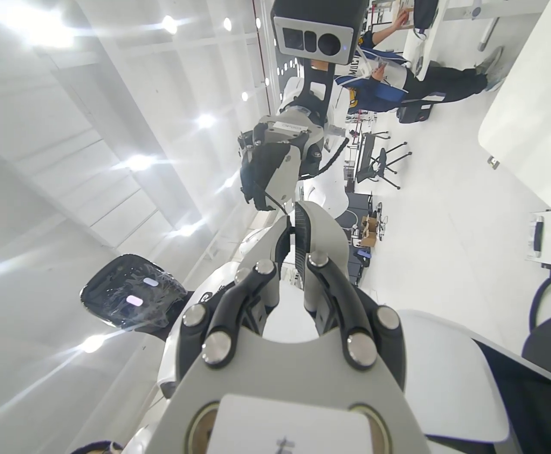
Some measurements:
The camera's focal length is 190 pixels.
true distance point 219,349 to point 490,96 (centimeters): 226
straight-line distance point 395,251 to point 223,295 (centimeters): 356
proximity winner point 490,96 vs point 395,251: point 490,96
point 394,186 z-depth (centimeters): 344
point 220,272 distance to camera (centimeters): 49
point 486,424 → point 394,186 length (centimeters): 361
depth to point 223,295 (centimeters): 7
lens-to-point 486,424 distance (centimeters): 28
